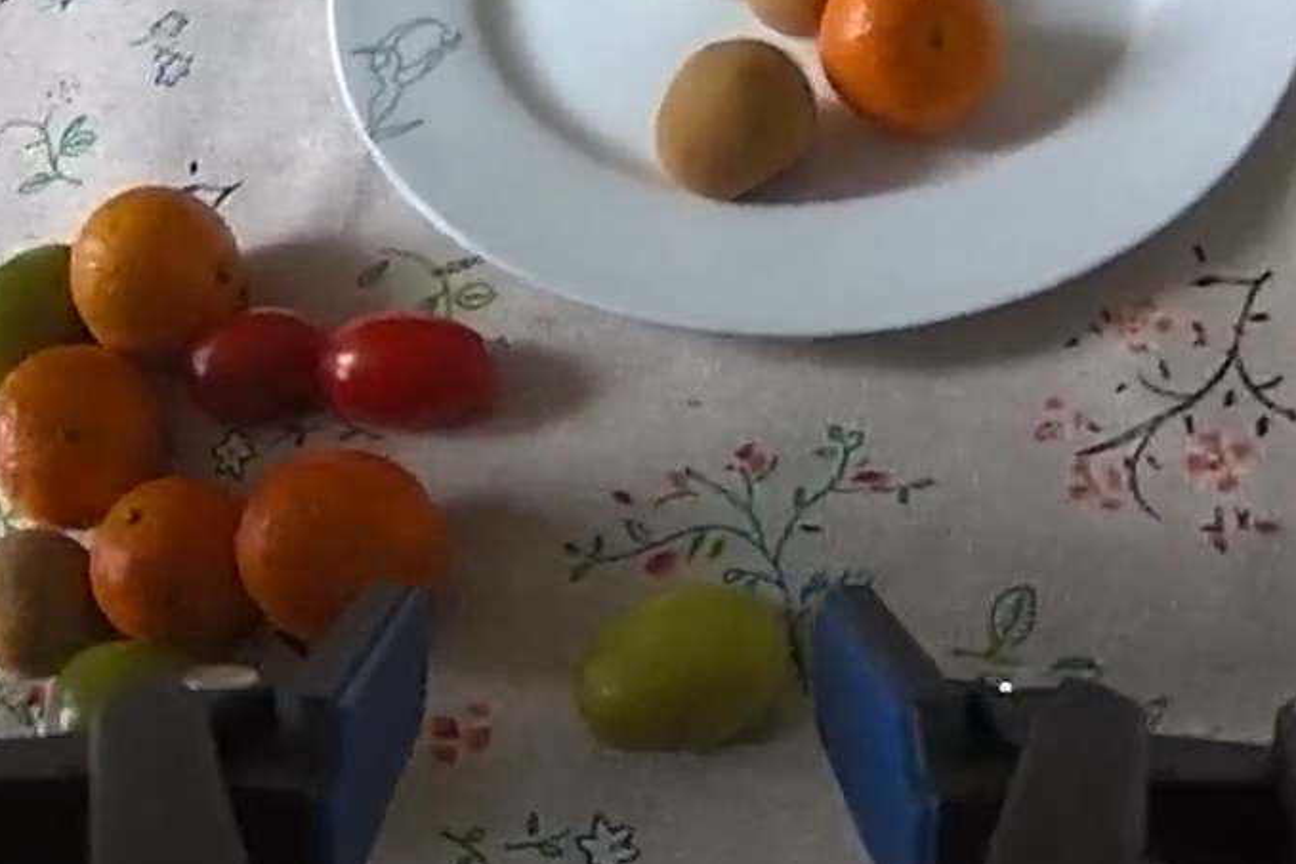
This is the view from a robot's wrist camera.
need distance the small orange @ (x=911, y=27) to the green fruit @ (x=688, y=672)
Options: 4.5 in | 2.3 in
4.5 in
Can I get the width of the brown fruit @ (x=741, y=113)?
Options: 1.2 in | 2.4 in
1.2 in
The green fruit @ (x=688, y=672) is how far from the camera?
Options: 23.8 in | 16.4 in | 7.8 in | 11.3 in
7.8 in
